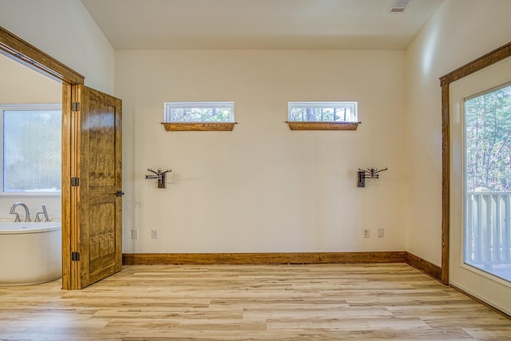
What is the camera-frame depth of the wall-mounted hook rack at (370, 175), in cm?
361.9
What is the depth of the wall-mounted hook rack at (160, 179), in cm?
359.0
